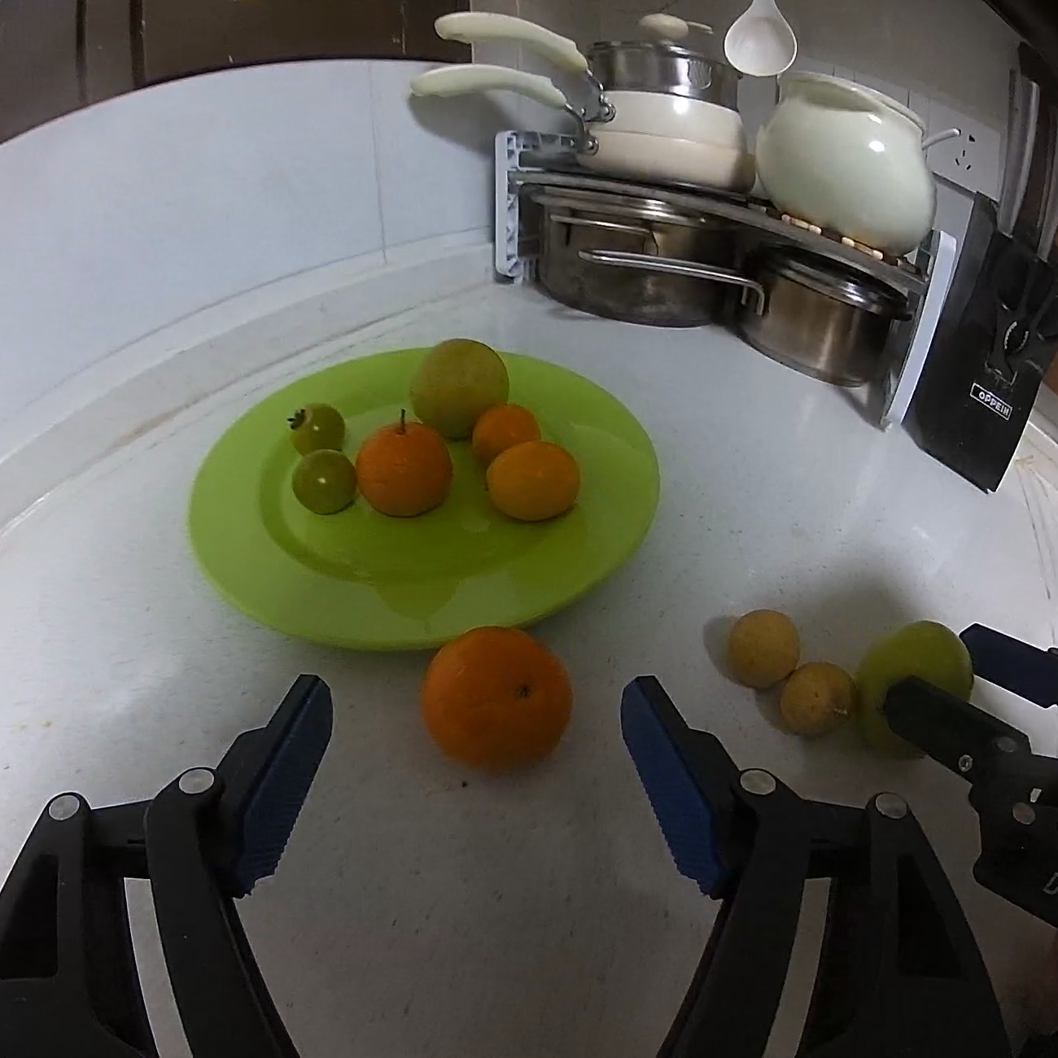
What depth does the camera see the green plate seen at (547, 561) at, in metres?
The depth is 0.18 m.
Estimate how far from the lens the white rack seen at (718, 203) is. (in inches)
Approximately 11 in.
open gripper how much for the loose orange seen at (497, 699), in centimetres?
It measures about 4 cm.
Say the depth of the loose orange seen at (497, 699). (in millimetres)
123 mm or so.
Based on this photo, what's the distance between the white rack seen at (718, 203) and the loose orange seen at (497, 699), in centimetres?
It's about 38 cm.
